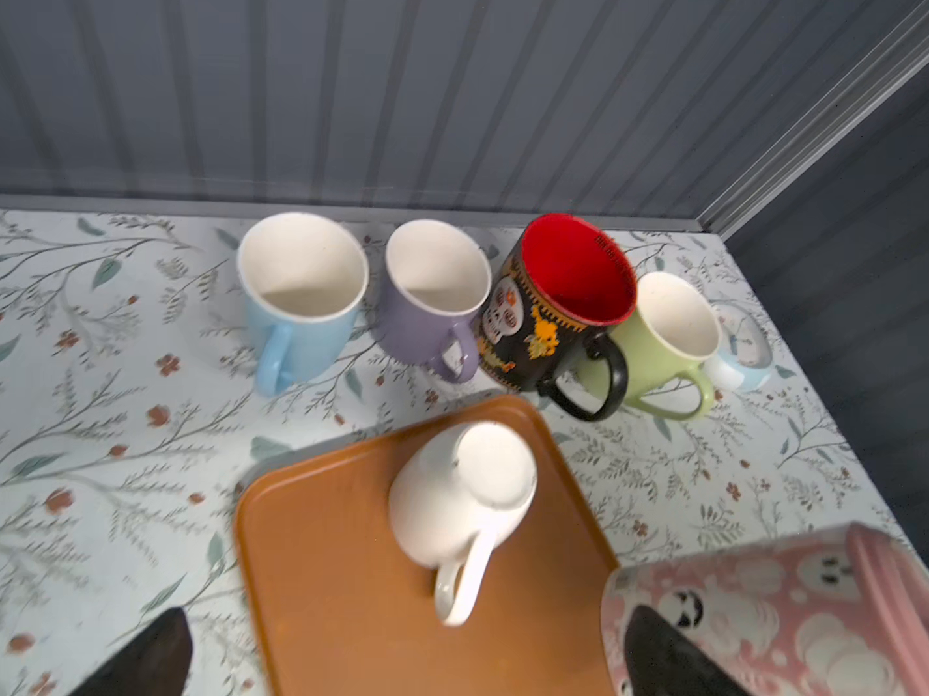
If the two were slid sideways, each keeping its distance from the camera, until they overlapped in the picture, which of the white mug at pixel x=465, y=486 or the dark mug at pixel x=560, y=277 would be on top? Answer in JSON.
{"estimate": "the white mug"}
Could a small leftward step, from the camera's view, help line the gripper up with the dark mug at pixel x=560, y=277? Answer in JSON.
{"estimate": "no"}
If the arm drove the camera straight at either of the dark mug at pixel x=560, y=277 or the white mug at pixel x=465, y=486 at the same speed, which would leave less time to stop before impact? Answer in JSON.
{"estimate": "the white mug"}
